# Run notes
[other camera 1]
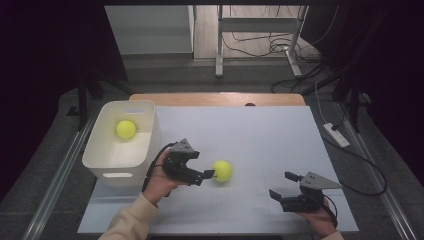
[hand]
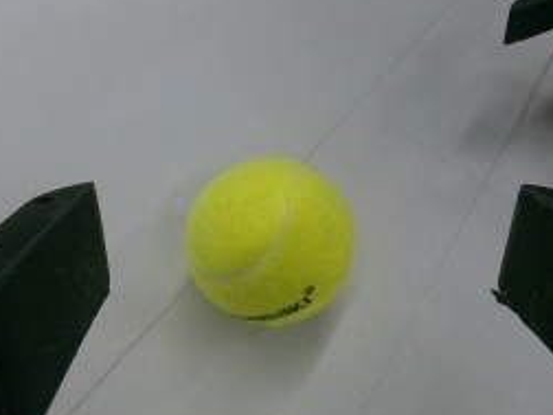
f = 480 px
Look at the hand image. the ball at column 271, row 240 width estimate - 6.3 centimetres.
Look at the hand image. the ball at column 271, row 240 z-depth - 16.2 centimetres.
